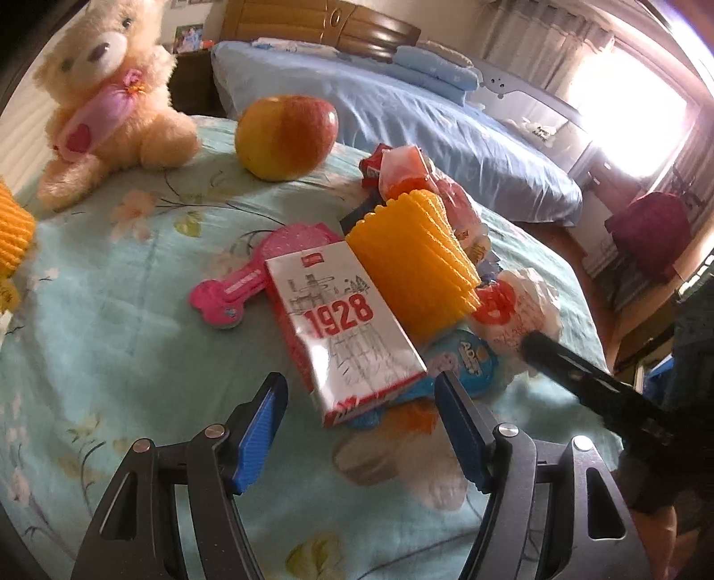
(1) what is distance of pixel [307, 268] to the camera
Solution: 0.136m
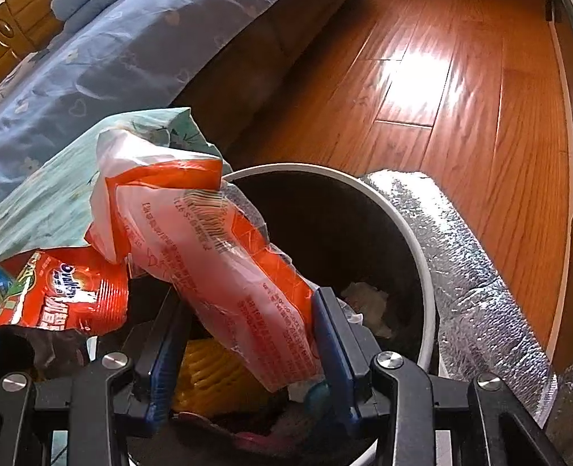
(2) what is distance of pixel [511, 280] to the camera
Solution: 0.527m
